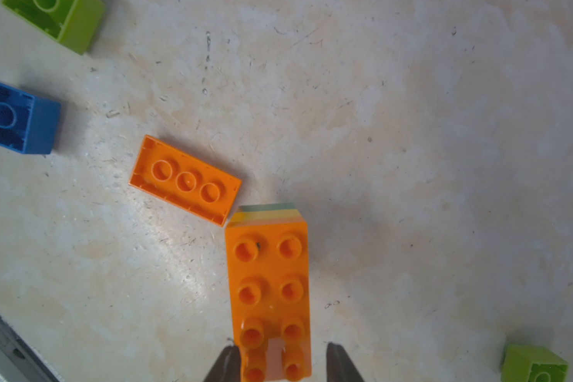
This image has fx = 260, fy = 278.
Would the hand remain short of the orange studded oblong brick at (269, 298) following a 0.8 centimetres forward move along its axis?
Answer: yes
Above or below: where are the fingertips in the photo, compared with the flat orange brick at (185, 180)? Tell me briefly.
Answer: In the photo, the fingertips are below the flat orange brick at (185, 180).
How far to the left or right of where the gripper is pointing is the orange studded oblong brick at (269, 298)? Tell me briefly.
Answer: From here, 0.7 centimetres left.
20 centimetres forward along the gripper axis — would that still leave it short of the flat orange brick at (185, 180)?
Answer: no
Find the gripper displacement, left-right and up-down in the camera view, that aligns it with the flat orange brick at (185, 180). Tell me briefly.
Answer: Translate 6.8 centimetres left and 2.3 centimetres up.
